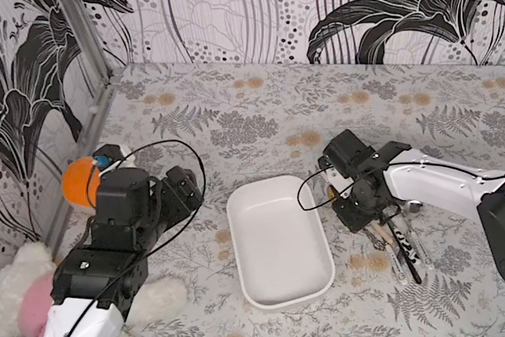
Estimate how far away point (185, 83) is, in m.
1.214
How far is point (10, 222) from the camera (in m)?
0.907
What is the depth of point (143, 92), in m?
1.202
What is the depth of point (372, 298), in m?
0.879
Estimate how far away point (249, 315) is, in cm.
85.9
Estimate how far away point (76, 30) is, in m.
1.142
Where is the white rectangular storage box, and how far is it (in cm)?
(282, 242), 94.0 cm
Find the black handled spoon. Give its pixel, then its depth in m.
(416, 274), 0.900 m
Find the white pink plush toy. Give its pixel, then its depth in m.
(23, 291), 0.785 m
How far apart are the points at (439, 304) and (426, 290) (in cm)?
3.1
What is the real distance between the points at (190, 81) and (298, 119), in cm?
29.2
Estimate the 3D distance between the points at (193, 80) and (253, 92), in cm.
15.6
